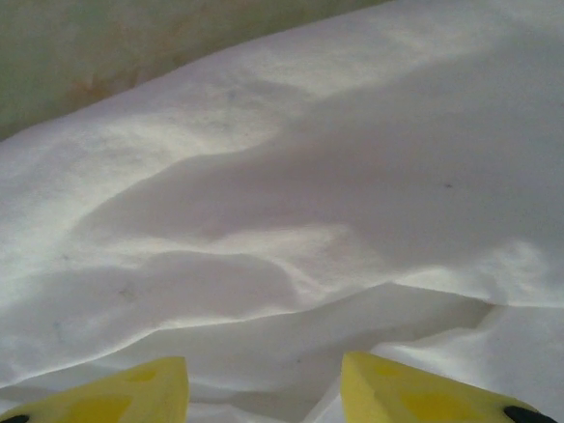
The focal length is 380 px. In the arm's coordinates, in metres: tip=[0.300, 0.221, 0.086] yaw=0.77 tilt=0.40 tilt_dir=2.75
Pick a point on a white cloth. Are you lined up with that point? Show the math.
White cloth: pixel (337, 185)
Spot straight below the gripper: (291, 295)
Gap right in the image ≈ 0.020 m
Gap up in the image ≈ 0.047 m
Image right, in the arm's axes = (cos(yaw), sin(yaw)) = (cos(0.77), sin(0.77)) = (0.718, 0.696)
Image up, in the arm's axes = (-sin(yaw), cos(yaw)) = (-0.696, 0.718)
Move = gap right × image right + gap up × image up = 0.020 × (0.718, 0.696) + 0.047 × (-0.696, 0.718) = (-0.018, 0.048) m
Goal = tip + move = (0.300, 0.221) + (-0.018, 0.048) = (0.282, 0.269) m
Length of the move = √((-0.018)² + 0.048²) = 0.051 m
Lined up (within 0.02 m)? 0.051 ≥ 0.02, so no
